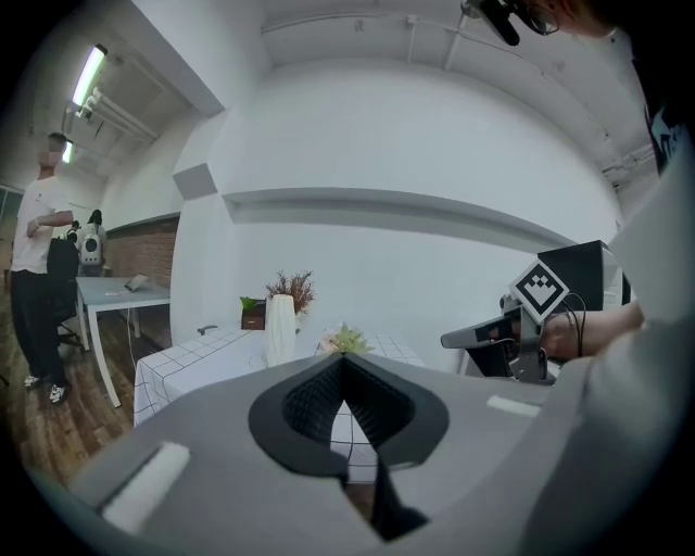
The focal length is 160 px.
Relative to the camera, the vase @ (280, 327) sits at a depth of 35.5 cm.
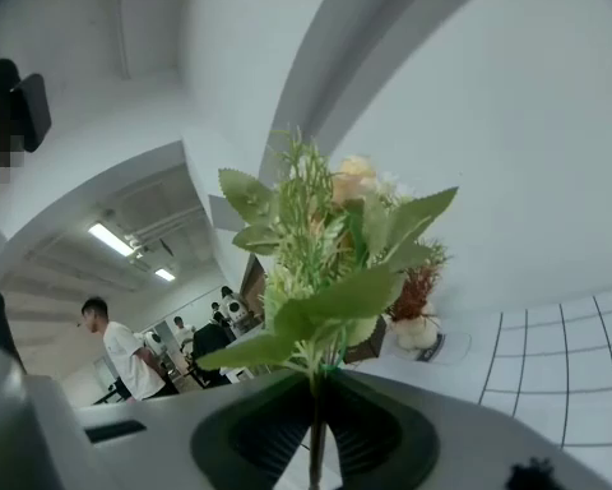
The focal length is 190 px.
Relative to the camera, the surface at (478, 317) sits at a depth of 29.7 cm.
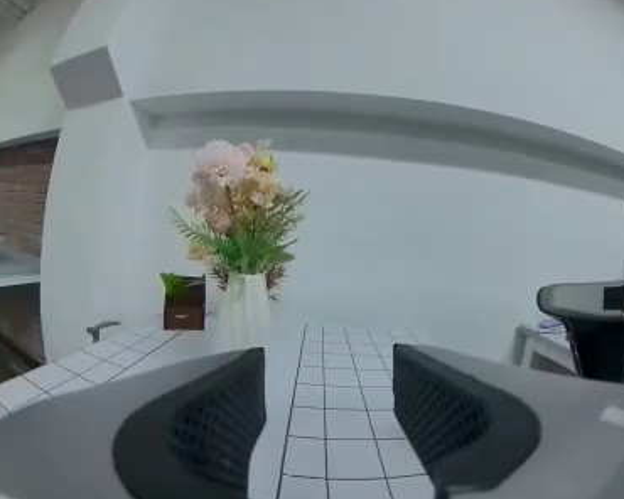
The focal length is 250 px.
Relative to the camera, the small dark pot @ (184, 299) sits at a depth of 62.7 cm.
